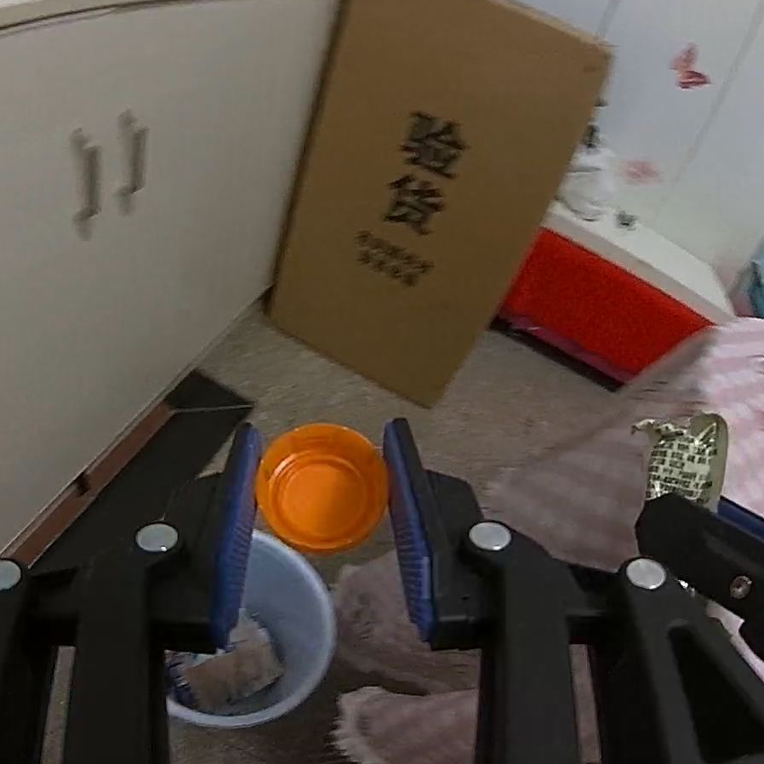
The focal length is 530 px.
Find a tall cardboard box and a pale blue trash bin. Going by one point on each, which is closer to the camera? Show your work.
Tall cardboard box: pixel (434, 180), depth ≈ 87.6 cm
Pale blue trash bin: pixel (285, 631), depth ≈ 61.9 cm
Comparison: 61.9 < 87.6
Closer: pale blue trash bin
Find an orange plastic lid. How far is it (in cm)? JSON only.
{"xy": [321, 488], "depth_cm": 11.6}
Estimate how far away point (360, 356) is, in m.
1.153
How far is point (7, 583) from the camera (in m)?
0.062
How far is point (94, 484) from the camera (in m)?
0.807
